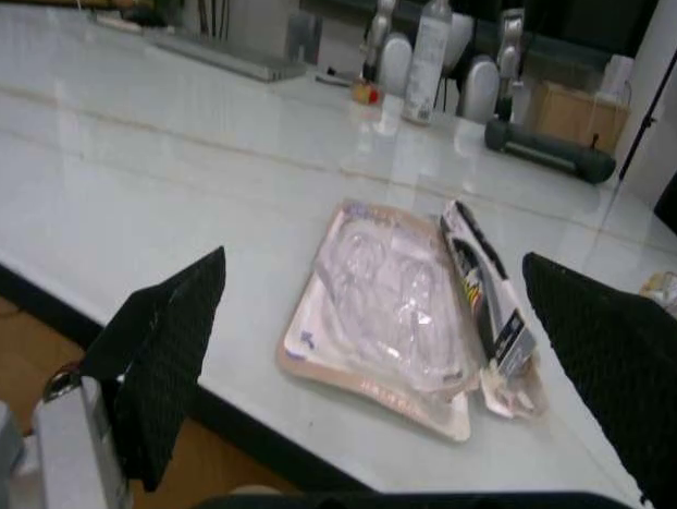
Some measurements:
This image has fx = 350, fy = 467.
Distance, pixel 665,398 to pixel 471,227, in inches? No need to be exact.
8 in
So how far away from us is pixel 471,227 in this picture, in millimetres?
277 mm
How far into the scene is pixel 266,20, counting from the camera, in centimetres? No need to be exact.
244 cm
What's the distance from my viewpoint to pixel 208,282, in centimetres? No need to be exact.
10 cm
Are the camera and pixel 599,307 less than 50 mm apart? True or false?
false
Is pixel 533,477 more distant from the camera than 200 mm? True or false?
false
